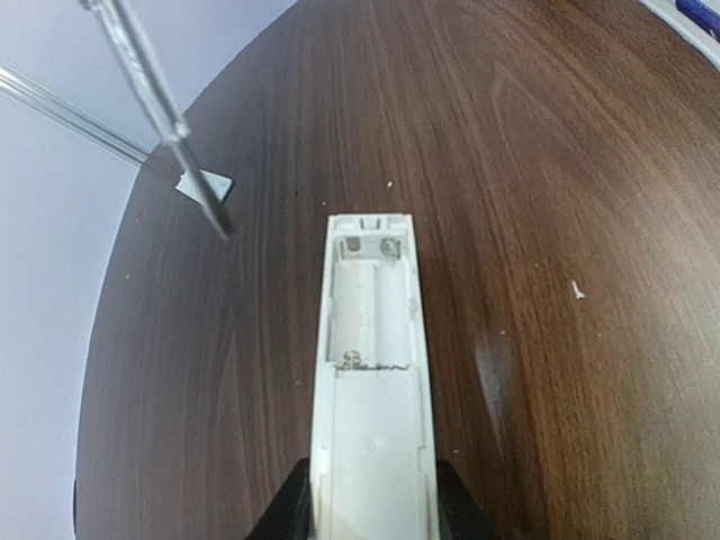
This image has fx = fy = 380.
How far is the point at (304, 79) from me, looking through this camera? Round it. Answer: around 28 cm
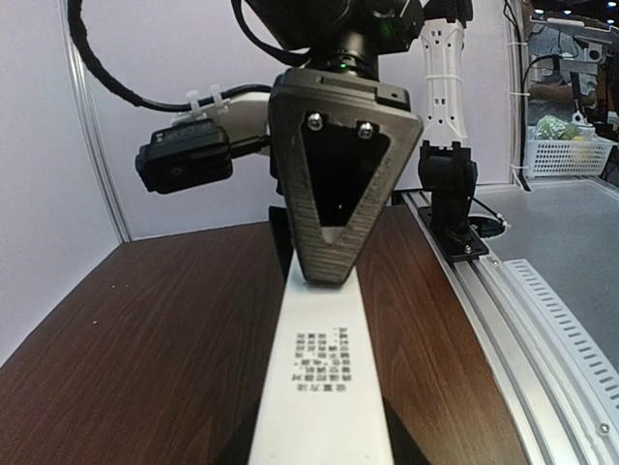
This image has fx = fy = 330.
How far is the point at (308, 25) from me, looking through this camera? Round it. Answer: around 17 cm
